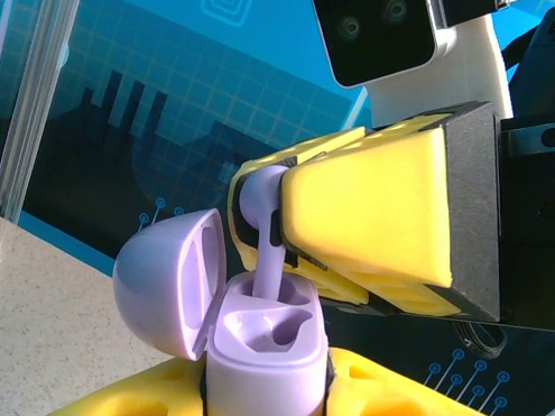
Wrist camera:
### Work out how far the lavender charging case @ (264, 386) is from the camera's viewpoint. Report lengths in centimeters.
6.4

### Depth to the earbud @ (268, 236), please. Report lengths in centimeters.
9.0

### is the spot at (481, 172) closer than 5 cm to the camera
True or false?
False

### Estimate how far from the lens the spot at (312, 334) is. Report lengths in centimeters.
7.3

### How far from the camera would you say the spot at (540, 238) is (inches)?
5.1

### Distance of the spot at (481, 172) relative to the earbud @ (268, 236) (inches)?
2.3

